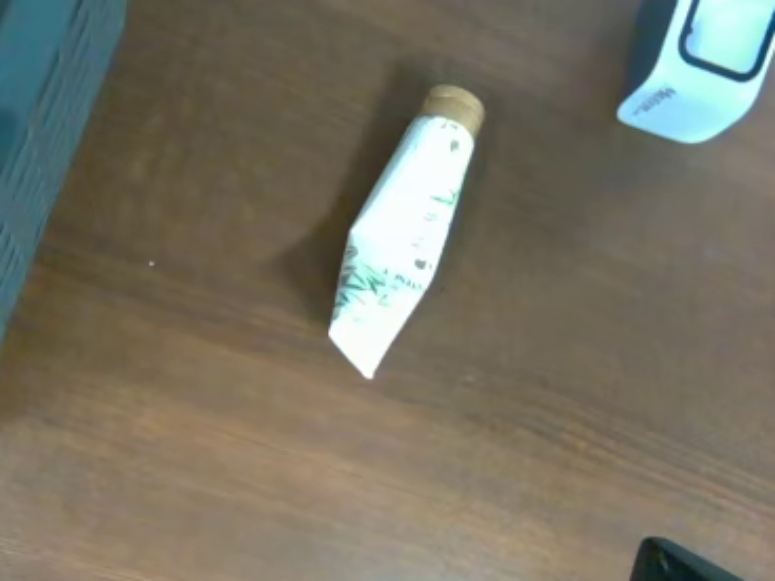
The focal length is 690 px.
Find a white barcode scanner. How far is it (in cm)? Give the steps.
Location: (708, 19)
Edge pixels: (636, 29), (769, 62)
Size in the image = sqrt((769 - 636)^2 + (62 - 29)^2) = 137 px
Real size ≈ 10.1 cm
Depth = focal length * real size / size in the image = 690 * 10.1 / 137 = 50.9 cm
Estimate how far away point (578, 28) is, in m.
0.579
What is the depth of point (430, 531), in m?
0.495
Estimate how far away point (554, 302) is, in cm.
54.0
